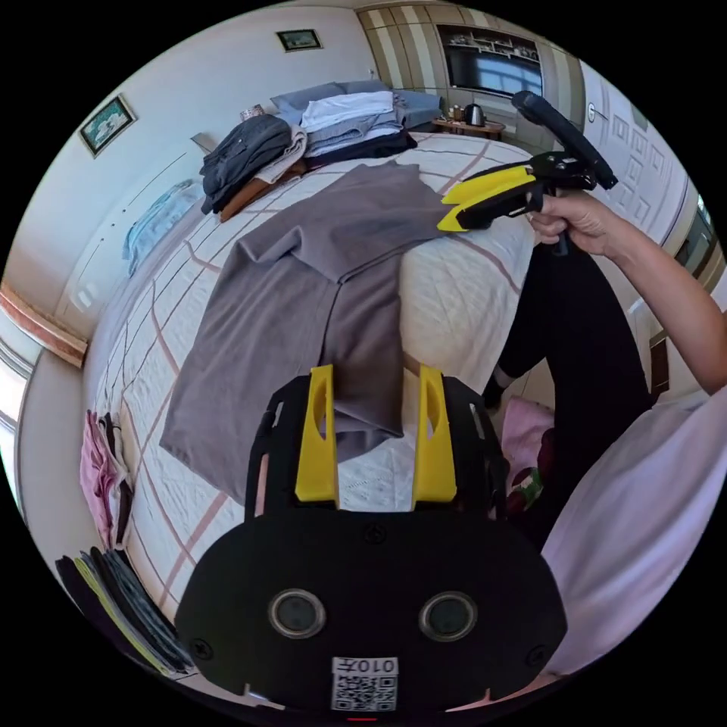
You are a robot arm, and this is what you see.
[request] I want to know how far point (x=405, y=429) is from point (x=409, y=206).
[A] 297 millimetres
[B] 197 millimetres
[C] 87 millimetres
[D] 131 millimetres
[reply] A
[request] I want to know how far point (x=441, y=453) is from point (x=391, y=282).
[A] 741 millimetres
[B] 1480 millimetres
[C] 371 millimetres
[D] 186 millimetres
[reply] D
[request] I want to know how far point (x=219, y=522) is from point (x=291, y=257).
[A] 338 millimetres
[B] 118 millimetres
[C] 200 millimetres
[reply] A
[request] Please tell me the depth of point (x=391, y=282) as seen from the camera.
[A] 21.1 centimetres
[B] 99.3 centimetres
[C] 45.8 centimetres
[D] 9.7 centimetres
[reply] A
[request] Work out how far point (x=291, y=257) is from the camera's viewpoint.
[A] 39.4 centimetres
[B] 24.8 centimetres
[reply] B
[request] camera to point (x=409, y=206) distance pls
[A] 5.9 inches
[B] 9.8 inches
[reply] B
